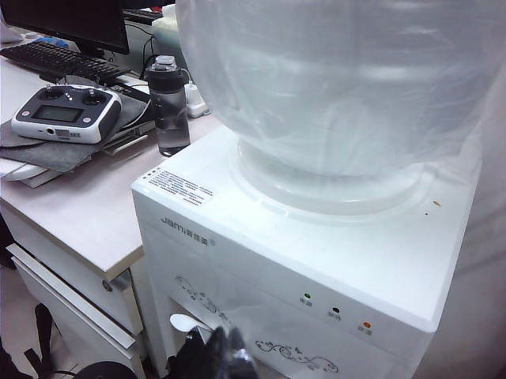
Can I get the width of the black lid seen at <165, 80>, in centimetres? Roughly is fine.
4

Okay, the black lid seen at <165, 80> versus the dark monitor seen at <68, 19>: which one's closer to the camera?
black lid

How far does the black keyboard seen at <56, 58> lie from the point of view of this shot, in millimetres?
1042

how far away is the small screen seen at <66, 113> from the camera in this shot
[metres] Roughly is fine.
0.70

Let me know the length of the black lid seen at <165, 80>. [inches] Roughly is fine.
3

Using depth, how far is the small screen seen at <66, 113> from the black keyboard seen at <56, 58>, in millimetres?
466

